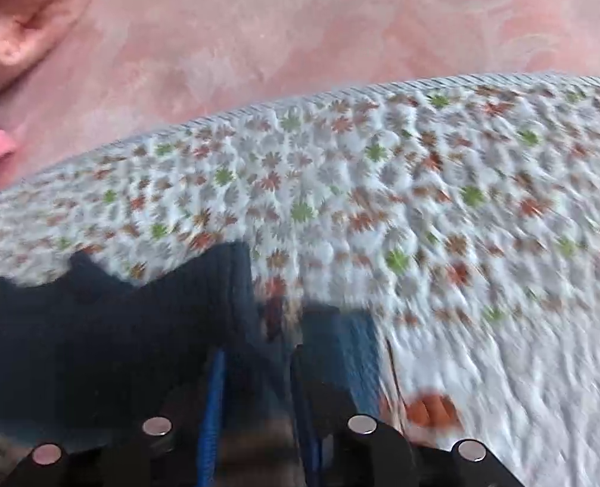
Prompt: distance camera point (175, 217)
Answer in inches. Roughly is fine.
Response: ~9 inches.

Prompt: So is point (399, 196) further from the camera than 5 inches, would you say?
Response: Yes.

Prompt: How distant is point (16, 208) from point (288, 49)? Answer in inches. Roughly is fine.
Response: ~12 inches.

